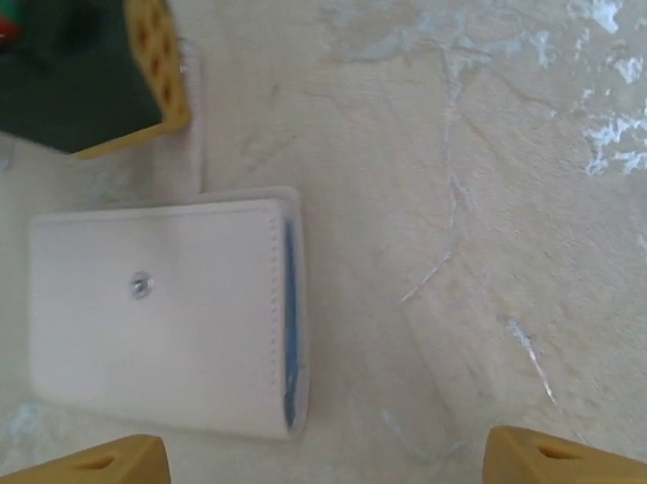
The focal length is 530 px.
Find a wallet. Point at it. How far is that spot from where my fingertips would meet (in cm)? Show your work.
Where the fingertips would meet: at (321, 452), depth ≈ 9.4 cm
Wallet: at (153, 320), depth ≈ 17.5 cm
Ahead = object depth - fingertip depth = 17.5 - 9.4 = 8.1 cm
Right of the fingertips ≈ -5.5 cm
Down from the fingertips ≈ -1.4 cm
Distance = √(ahead² + right² + down²) = √(8.1² + (-5.5)² + (-1.4)²) = 9.9 cm
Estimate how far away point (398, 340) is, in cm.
16.1
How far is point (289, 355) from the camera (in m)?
0.159
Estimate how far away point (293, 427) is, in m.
0.163
